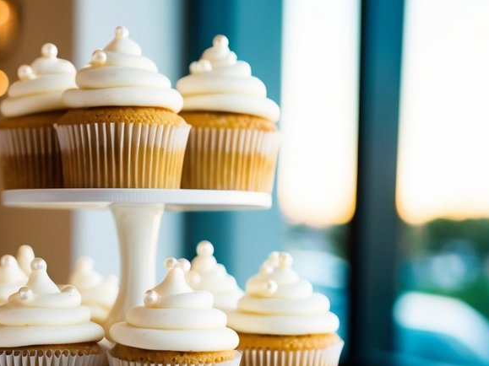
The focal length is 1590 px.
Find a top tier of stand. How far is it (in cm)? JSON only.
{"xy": [136, 199], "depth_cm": 85.1}
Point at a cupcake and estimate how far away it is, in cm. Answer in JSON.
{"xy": [173, 359], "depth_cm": 84.5}
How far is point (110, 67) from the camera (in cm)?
87.1
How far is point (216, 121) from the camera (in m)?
0.907
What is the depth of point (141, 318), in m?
0.850
